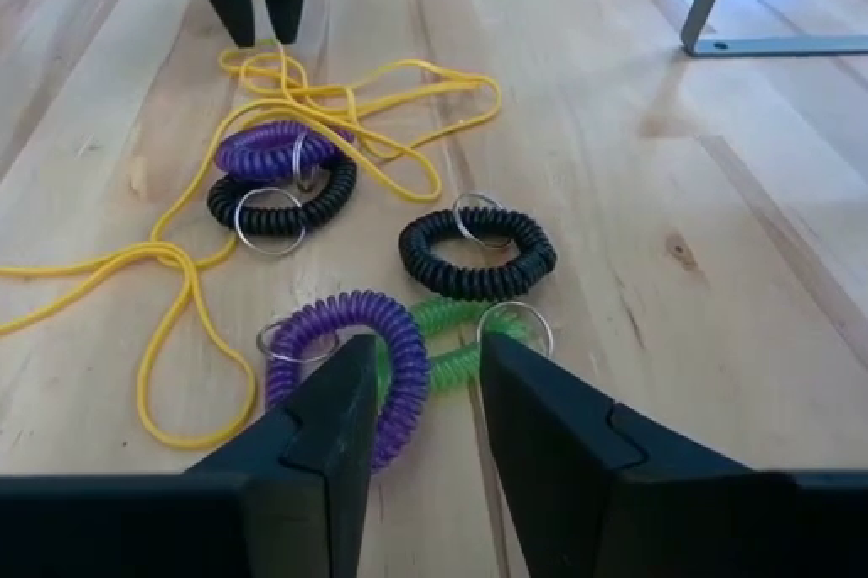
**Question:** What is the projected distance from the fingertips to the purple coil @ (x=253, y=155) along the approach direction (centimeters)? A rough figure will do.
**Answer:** 10 cm in the pointing direction.

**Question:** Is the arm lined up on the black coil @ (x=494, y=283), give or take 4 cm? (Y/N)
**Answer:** Y

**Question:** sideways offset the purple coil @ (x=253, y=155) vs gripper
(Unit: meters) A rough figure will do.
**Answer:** Maybe 0.06 m left.

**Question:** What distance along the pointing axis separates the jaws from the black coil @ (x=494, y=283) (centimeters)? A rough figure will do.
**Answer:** Something like 6 cm.

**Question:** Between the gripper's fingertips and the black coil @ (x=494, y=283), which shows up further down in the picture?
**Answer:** In the picture, the gripper's fingertips appear further down.

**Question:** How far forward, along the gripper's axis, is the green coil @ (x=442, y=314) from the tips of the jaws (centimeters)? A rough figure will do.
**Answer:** About 6 cm.

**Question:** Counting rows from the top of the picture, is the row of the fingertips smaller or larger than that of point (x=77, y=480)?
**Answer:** The row number is smaller for the fingertips.

